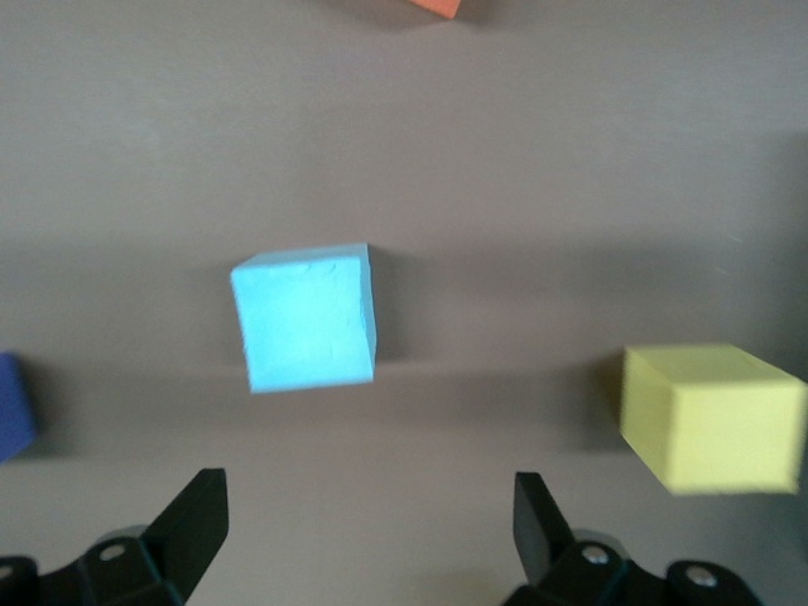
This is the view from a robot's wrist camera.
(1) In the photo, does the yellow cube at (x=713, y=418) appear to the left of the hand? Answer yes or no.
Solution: no
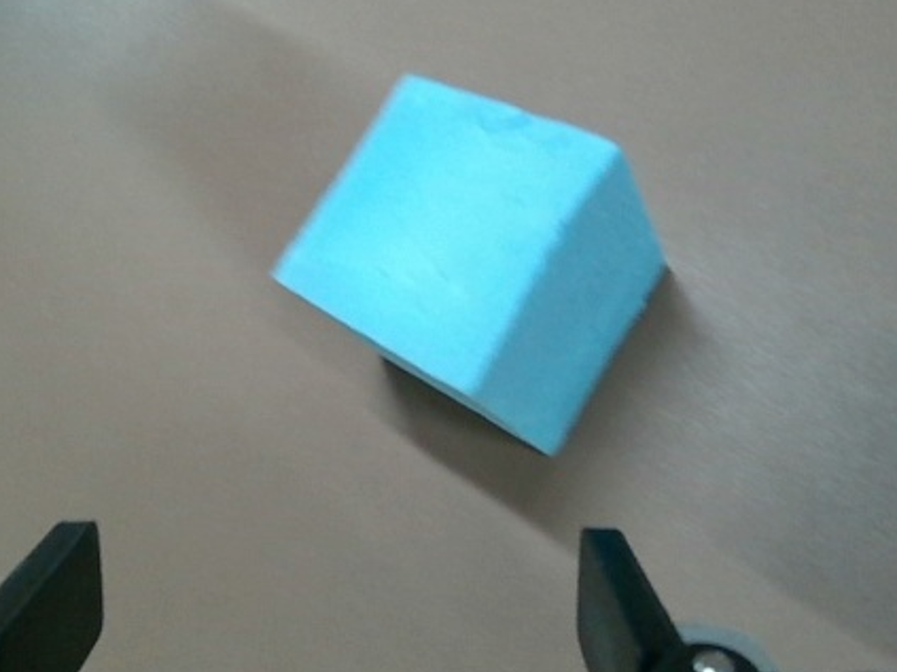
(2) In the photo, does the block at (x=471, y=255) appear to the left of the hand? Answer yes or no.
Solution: no
